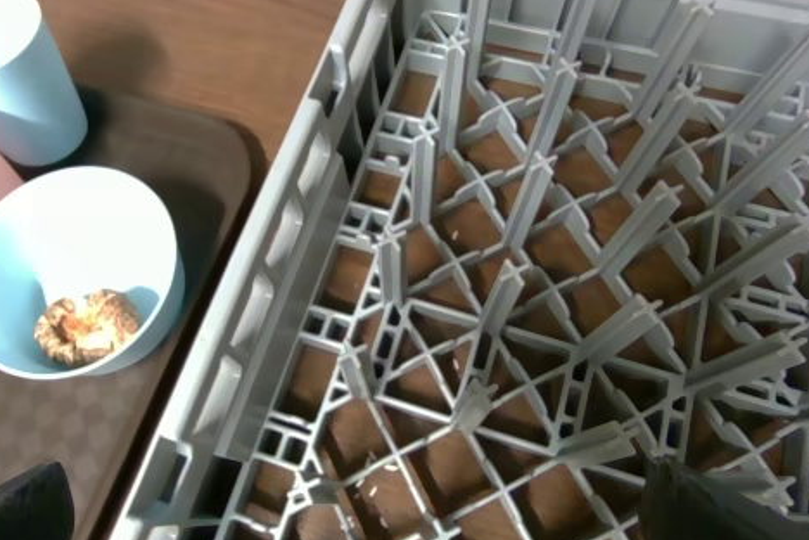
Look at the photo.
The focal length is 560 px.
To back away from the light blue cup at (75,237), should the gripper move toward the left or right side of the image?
right
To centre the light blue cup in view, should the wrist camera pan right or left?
left
